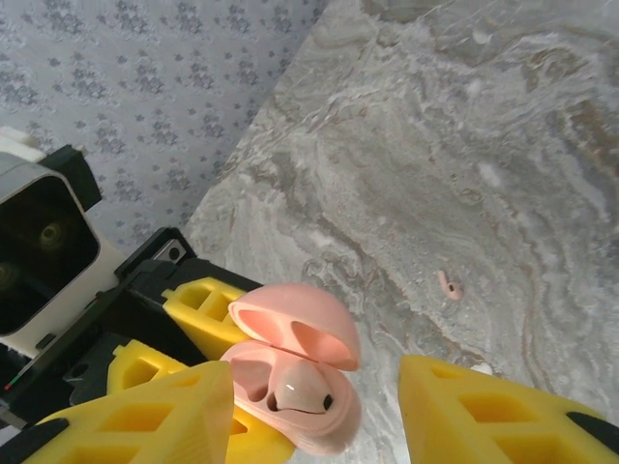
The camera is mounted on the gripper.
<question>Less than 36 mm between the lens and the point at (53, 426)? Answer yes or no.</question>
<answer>no</answer>
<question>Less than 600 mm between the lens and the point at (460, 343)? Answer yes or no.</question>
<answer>yes</answer>
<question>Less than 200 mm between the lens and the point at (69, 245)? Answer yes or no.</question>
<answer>yes</answer>
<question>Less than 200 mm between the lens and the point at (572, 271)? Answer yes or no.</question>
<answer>no</answer>
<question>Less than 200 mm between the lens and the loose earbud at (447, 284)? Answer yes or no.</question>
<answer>no</answer>
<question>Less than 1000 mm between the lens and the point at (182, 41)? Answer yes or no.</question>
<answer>yes</answer>
